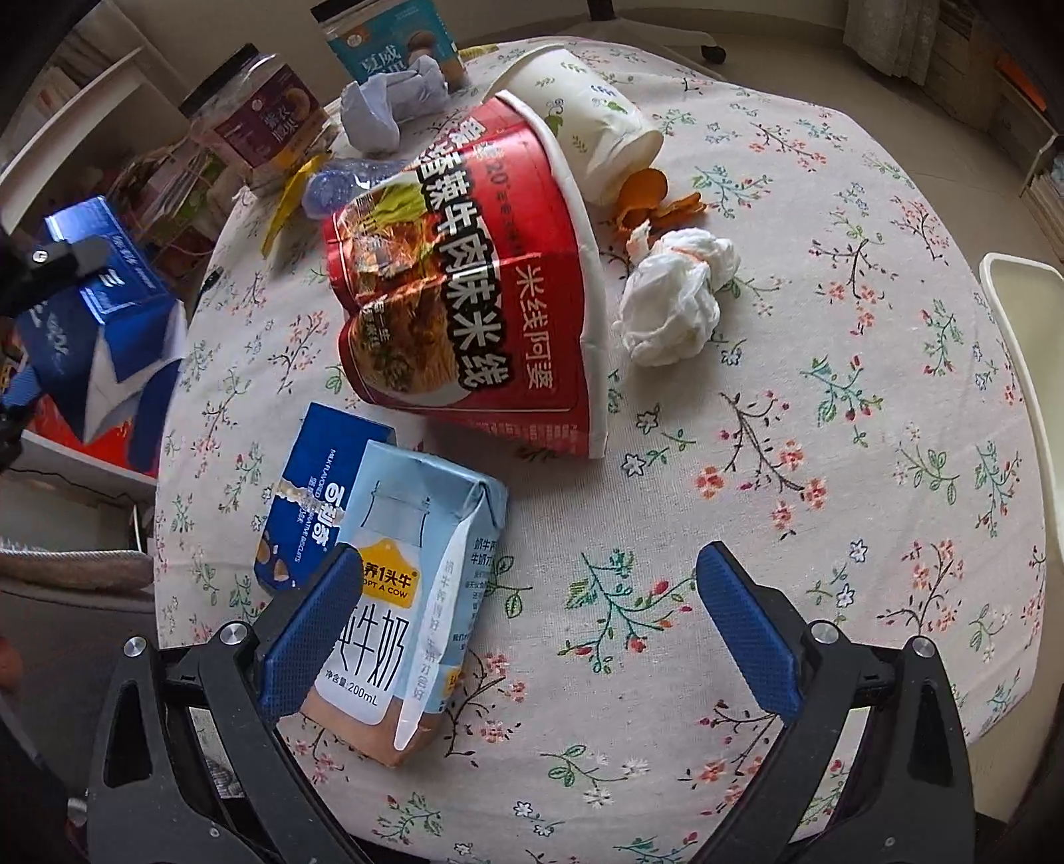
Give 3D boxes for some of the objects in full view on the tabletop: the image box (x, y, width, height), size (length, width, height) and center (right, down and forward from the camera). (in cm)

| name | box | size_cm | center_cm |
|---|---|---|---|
| red instant noodle bucket | [325, 91, 282, 367] | [12.5, 8.3, 8.0] | [-1.7, -5.8, 14.5] |

